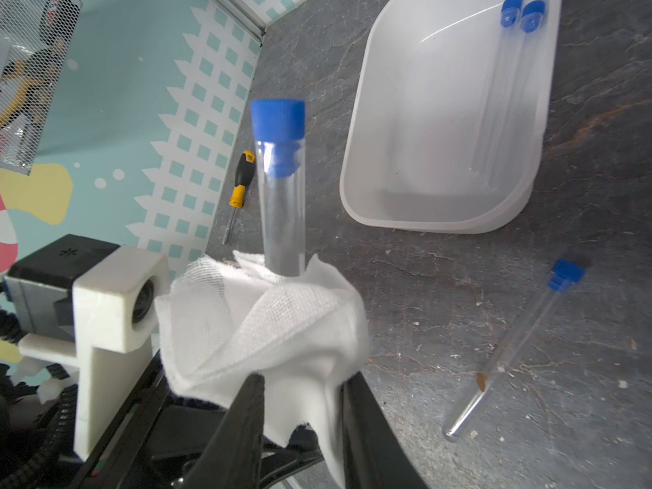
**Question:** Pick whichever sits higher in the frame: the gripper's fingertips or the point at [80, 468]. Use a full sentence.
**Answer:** In the frame, the gripper's fingertips appear higher than the point at [80, 468].

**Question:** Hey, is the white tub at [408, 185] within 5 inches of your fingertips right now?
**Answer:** No.

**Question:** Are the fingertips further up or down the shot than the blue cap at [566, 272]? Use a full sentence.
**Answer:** In the shot, the fingertips appear further down.

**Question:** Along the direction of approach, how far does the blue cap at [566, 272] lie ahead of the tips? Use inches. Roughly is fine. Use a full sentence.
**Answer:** The forward distance from the fingertips along the approach axis to the blue cap at [566, 272] is 4 inches.

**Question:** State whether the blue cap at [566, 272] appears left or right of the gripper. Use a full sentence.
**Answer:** To bring the tool in line with the blue cap at [566, 272], nudge it right.

